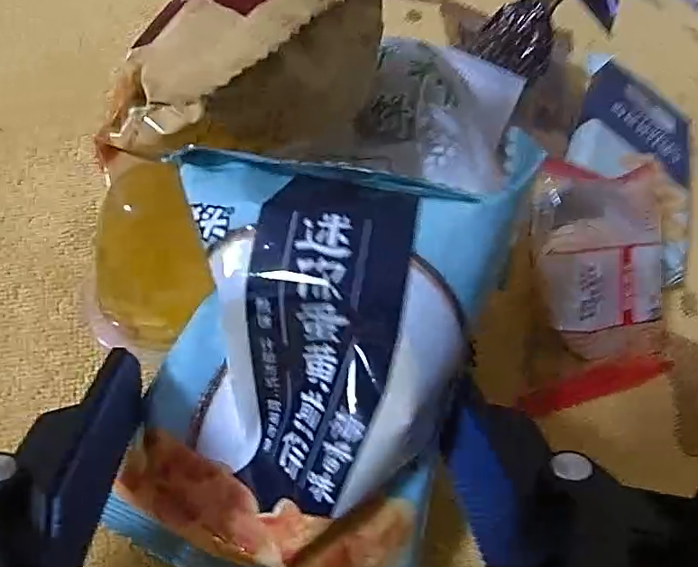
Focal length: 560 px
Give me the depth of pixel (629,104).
Roughly 21.0 cm
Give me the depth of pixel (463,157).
Roughly 14.0 cm
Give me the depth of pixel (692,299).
Roughly 18.0 cm
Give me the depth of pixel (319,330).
Roughly 9.3 cm
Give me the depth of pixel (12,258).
Roughly 13.8 cm
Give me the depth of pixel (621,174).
Roughly 17.6 cm
